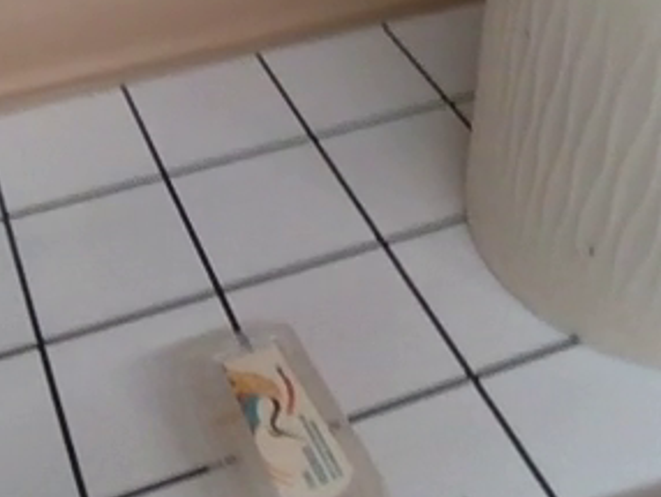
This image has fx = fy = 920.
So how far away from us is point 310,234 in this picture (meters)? 0.533 meters
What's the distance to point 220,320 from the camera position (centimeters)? 48.7 centimeters
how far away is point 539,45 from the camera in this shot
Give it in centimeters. 39.8 centimeters
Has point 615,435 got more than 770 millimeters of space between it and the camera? No
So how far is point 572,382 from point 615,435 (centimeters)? 3.4 centimeters
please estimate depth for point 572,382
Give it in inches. 18.6 inches
